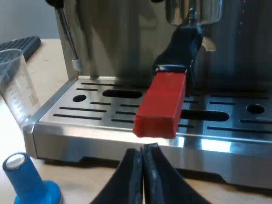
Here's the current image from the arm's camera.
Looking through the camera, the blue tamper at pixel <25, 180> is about 0.252 m away.
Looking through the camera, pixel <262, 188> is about 0.273 m away.
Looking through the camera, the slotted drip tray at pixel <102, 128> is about 0.298 m away.
